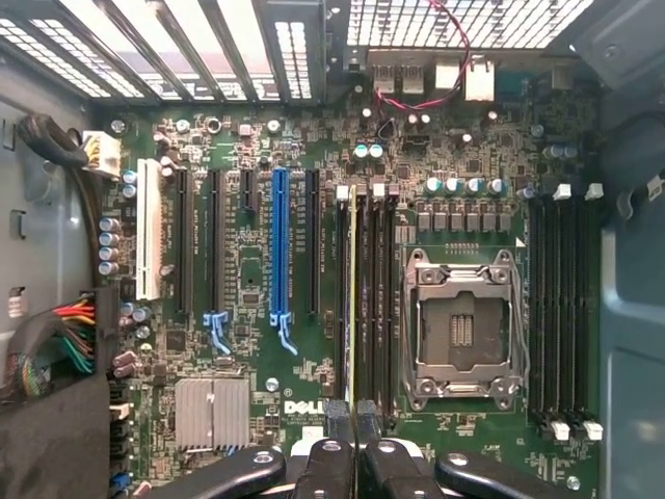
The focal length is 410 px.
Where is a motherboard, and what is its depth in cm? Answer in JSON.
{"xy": [356, 250], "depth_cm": 26.1}
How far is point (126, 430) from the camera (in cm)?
25.7
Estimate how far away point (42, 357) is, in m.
0.21
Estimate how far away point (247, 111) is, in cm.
26.5
